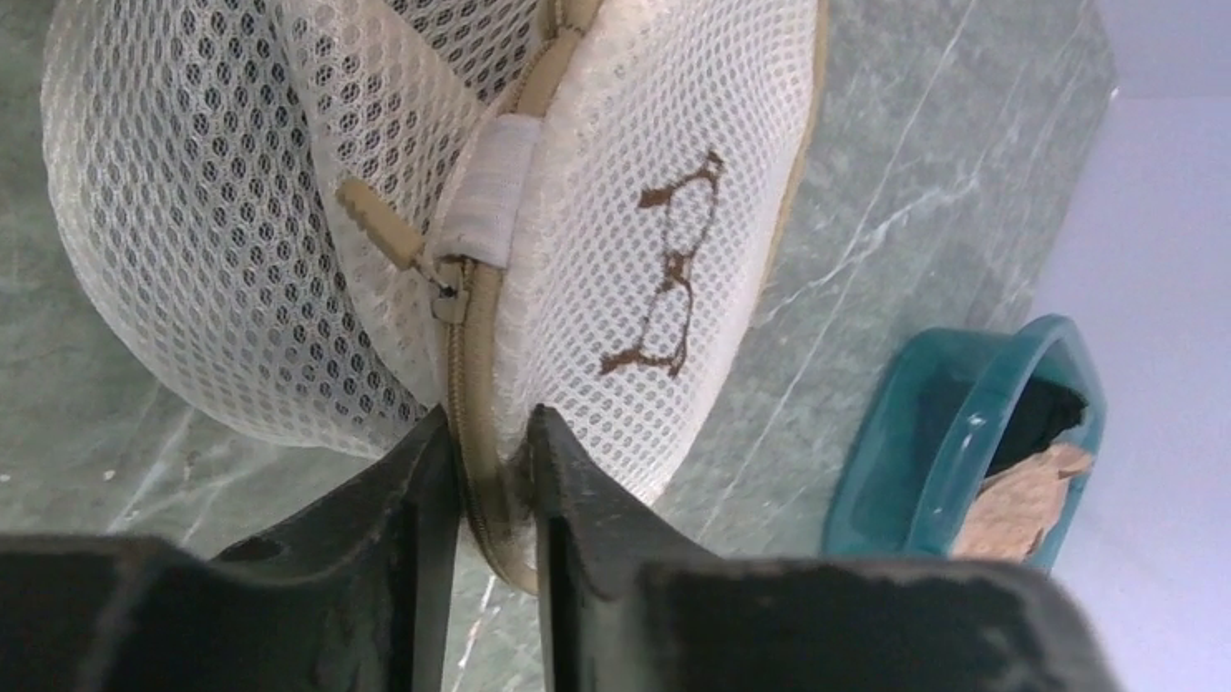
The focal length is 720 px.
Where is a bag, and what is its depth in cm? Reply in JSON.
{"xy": [422, 150], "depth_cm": 13.2}
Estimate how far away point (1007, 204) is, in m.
0.58
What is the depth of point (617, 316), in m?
0.15
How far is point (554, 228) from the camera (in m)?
0.13
